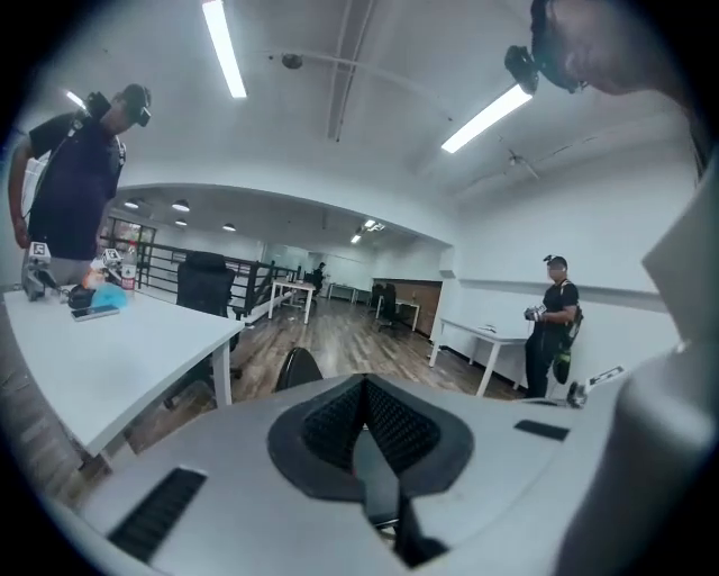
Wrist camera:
Q: How far is point (479,367) from me, looking through this camera?
A: 2.5 metres
Q: Point (272,389) vs point (416,360): is the first one farther from the camera? Answer yes or no.
A: no
Q: Is point (381,192) or point (300,307) the nearer one?
A: point (381,192)
Q: how far away is point (233,200) from the camera in this shot
A: 4.1 metres
